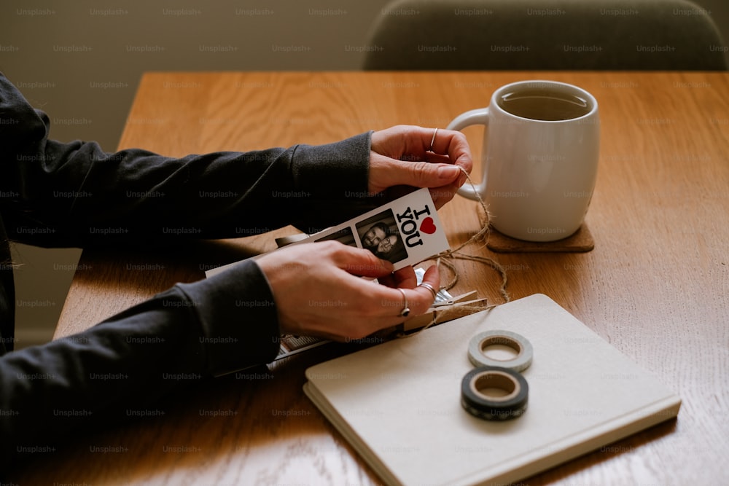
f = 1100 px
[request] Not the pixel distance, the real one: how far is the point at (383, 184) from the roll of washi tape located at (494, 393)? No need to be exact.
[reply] 202 millimetres.
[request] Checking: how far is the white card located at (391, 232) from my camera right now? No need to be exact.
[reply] 813 millimetres.
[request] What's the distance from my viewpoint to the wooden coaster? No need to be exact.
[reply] 884 millimetres.
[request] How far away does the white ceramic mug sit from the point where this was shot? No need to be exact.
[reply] 851 millimetres.
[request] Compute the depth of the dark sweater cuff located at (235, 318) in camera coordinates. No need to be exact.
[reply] 727 millimetres.
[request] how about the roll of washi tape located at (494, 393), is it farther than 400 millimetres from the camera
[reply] Yes.
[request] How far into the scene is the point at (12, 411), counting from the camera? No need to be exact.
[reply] 686 millimetres.
